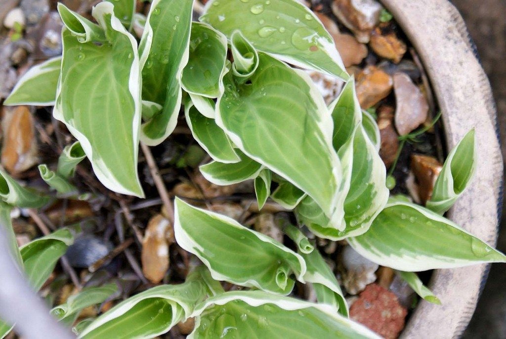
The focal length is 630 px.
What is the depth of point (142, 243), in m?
0.29
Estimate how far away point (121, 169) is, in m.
0.22
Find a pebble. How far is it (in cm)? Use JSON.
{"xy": [408, 104], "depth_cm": 30.2}
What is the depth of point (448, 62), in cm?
29.1
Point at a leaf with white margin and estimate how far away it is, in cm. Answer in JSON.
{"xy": [271, 318], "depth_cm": 23.2}
